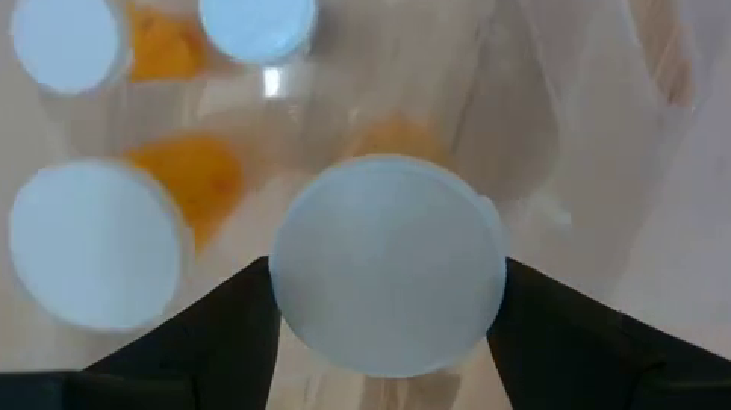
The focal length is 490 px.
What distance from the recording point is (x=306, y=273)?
0.283 ft

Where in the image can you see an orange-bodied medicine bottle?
[389, 285]

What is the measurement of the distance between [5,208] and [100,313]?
11.2cm

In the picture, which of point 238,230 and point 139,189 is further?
point 238,230

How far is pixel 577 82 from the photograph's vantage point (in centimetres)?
17.1

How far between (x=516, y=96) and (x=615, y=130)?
0.037 metres

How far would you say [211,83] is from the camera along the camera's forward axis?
17.2 cm

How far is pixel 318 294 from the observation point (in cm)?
8.7

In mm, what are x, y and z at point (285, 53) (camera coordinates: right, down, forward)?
(-18, -33, 105)

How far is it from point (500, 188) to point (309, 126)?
2.88 inches

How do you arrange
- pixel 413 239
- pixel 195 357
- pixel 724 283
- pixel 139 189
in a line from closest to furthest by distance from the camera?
1. pixel 195 357
2. pixel 413 239
3. pixel 139 189
4. pixel 724 283

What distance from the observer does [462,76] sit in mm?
171

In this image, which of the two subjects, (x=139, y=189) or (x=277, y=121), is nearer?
(x=139, y=189)

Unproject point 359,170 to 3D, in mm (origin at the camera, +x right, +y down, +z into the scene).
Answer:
(-1, -6, 82)

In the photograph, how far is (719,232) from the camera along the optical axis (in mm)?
186

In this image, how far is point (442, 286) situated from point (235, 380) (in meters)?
0.038

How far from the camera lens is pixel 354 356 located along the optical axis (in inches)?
3.56

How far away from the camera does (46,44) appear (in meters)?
0.103
